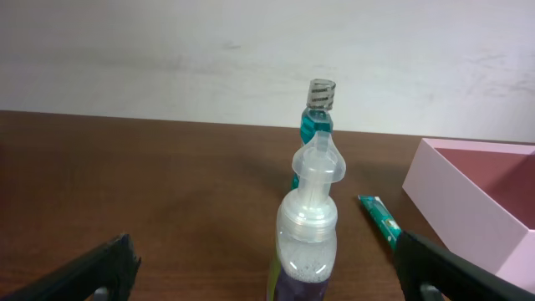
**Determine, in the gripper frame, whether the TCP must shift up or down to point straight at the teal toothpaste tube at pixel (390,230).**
down

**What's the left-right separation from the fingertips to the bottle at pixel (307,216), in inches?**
1.1 in to the right

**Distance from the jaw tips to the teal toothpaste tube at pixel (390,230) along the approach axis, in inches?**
7.6 in

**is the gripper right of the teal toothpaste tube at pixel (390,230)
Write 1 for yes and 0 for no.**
0

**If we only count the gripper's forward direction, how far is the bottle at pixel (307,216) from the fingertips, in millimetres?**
78 mm

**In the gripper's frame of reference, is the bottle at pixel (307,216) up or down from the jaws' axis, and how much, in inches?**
2.0 in down

